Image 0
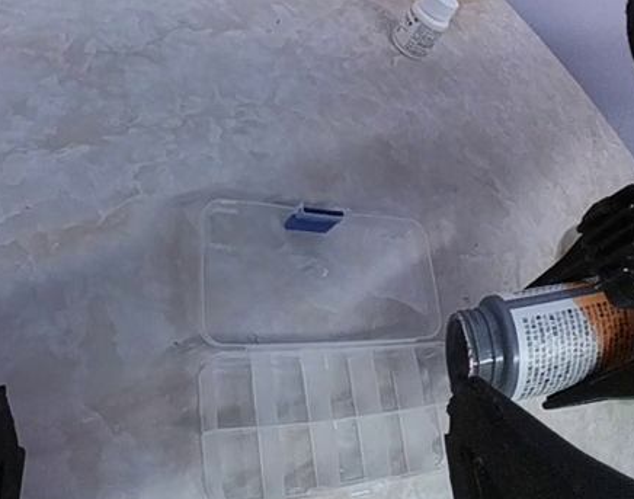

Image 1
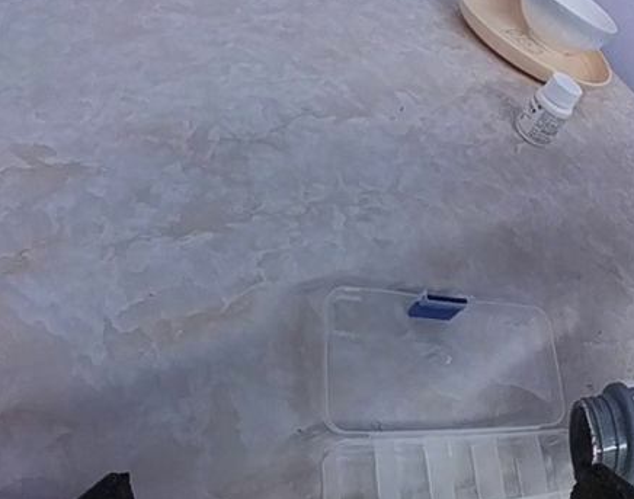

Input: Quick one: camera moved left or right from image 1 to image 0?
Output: Right.
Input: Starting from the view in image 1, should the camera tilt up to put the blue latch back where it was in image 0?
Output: No.
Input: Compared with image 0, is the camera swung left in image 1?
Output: Yes.
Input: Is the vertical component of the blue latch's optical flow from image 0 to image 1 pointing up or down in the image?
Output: Down.
